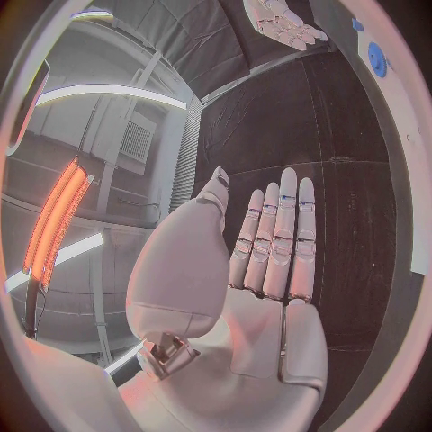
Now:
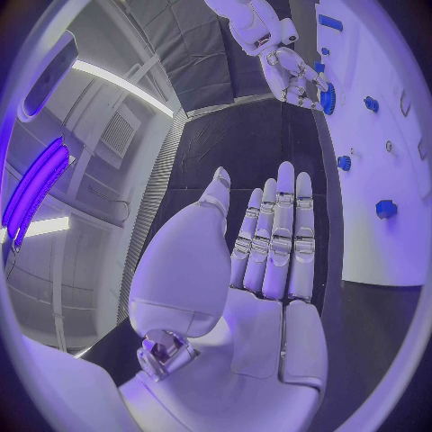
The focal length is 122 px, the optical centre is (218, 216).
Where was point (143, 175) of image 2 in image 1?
[168, 174]
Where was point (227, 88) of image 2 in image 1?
[240, 61]
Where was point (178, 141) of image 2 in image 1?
[198, 131]
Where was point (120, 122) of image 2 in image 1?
[135, 130]
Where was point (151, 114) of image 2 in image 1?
[164, 113]
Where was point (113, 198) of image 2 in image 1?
[143, 203]
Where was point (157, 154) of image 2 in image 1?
[178, 150]
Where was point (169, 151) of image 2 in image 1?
[190, 144]
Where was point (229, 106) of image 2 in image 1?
[245, 80]
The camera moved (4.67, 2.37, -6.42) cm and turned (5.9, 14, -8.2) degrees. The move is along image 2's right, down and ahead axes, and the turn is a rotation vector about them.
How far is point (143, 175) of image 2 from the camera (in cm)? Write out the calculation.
Same point in image 1: (168, 174)
Lens distortion: too large to triangulate
Estimated depth: about 151.3 cm
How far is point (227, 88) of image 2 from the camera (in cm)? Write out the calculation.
Same point in image 1: (240, 61)
Lens distortion: too large to triangulate
Estimated depth: about 89.1 cm
